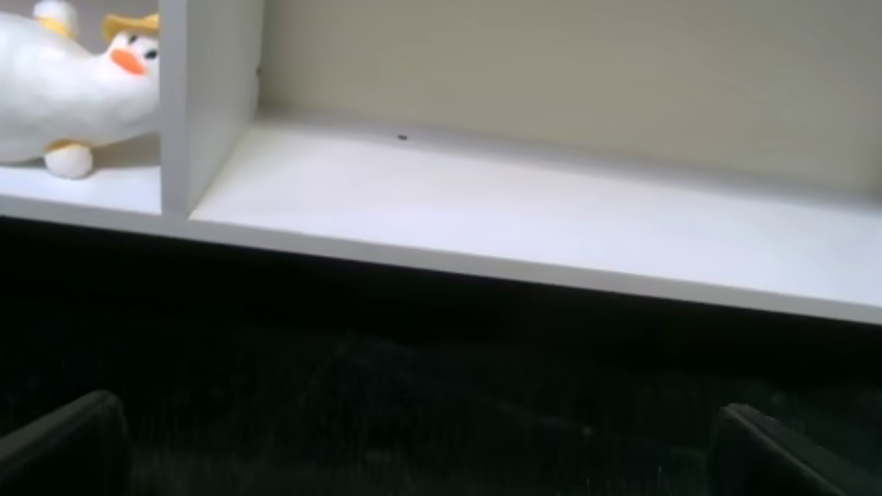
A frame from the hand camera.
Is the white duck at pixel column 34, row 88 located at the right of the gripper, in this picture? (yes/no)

No.

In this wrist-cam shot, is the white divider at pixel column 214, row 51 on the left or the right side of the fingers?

left

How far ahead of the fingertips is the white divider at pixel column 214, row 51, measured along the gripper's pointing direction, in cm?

23.9

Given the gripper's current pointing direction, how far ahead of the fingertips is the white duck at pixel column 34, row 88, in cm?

21.0

